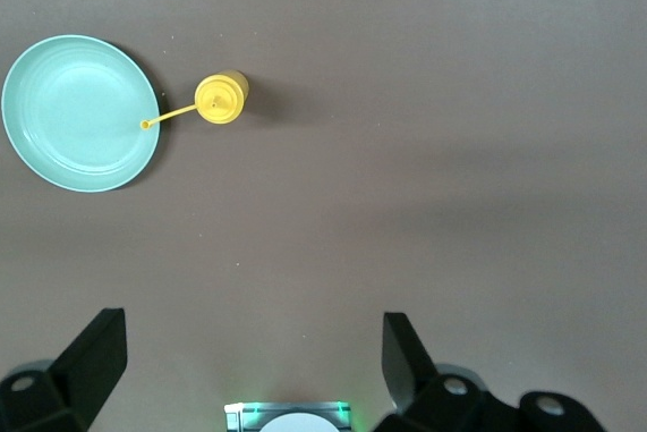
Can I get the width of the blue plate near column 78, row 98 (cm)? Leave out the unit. 19.8
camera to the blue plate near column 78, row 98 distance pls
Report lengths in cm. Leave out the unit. 56.2
